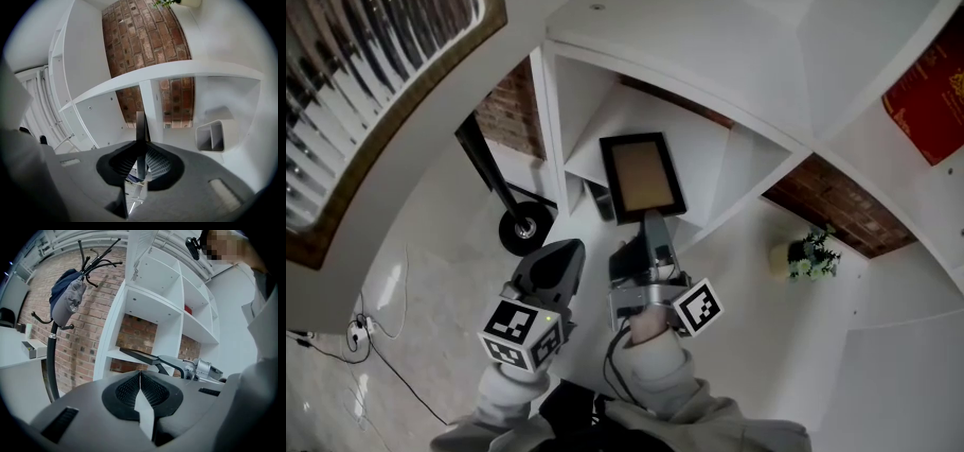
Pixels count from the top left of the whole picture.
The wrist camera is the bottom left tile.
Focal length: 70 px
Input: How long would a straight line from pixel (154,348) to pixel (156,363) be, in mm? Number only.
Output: 276
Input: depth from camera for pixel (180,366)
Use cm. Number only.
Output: 14.4
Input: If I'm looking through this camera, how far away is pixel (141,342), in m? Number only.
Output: 0.552
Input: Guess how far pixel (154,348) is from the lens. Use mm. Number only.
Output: 454
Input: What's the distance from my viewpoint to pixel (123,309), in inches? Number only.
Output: 11.9
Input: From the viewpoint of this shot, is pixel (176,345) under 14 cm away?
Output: nope
